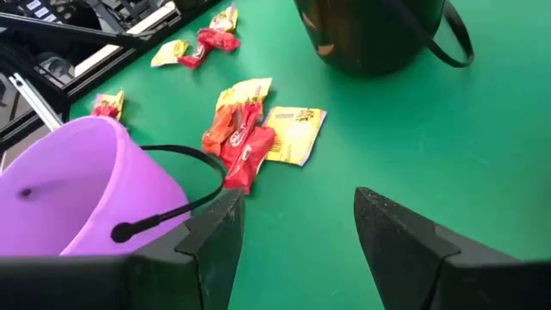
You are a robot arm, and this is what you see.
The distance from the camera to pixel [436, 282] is 6.0 centimetres.
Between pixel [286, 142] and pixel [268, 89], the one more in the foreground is pixel [286, 142].
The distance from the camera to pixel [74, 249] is 18.5 centimetres.
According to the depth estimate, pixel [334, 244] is 25.6 centimetres from the camera.
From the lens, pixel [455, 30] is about 33.2 centimetres away.
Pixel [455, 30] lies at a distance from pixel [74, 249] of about 43.6 centimetres.
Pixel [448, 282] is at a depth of 5.7 centimetres.
